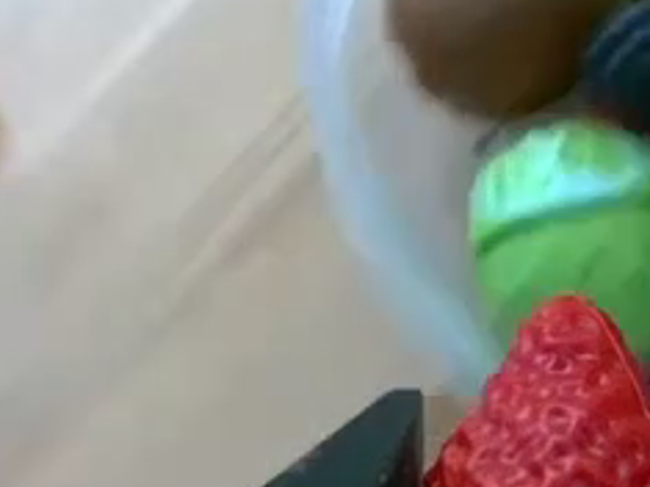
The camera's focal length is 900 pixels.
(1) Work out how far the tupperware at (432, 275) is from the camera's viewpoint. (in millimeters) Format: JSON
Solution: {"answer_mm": 237}
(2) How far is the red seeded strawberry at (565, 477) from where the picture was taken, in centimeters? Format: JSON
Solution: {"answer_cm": 8}
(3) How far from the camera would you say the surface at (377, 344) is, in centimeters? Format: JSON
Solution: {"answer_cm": 24}
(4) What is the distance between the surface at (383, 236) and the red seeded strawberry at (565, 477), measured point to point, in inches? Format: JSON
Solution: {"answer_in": 6}
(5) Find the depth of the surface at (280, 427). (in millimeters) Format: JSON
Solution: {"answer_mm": 247}
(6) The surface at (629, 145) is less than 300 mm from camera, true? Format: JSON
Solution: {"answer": true}
